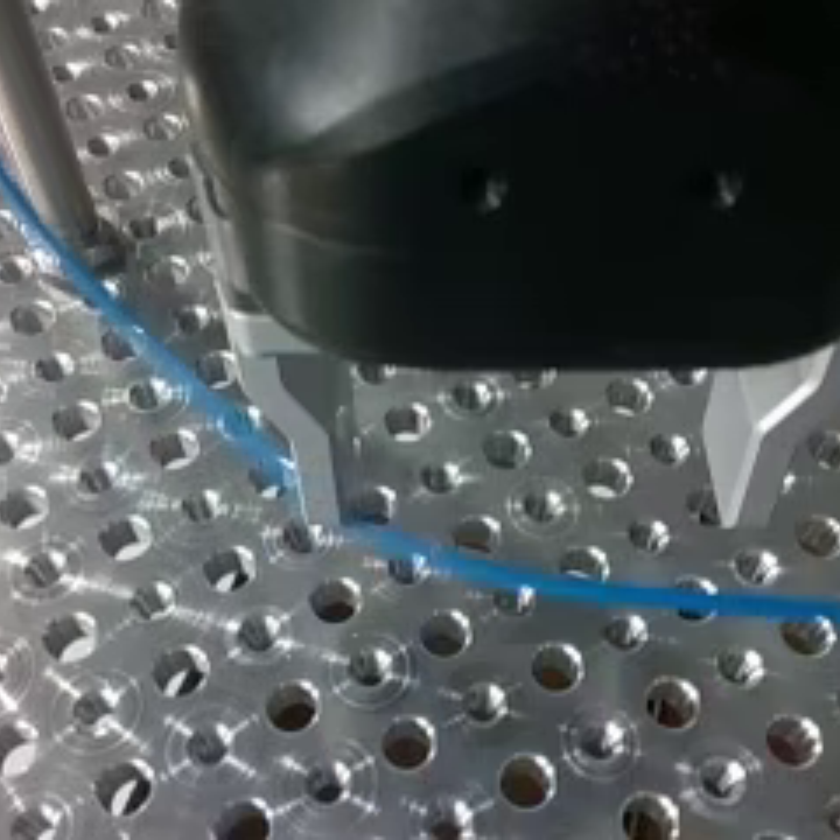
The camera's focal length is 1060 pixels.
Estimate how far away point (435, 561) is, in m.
0.192
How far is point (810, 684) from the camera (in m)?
0.182
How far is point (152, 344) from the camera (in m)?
0.216
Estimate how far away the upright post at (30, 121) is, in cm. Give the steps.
True size ≈ 1.0 cm
Edge pixels: (3, 130), (56, 113)
Apparent size = sqrt((56 - 3)^2 + (130 - 113)^2) = 56 px
Distance = focal length * true size / apparent size = 1060 * 1.0 / 56 = 18.9 cm
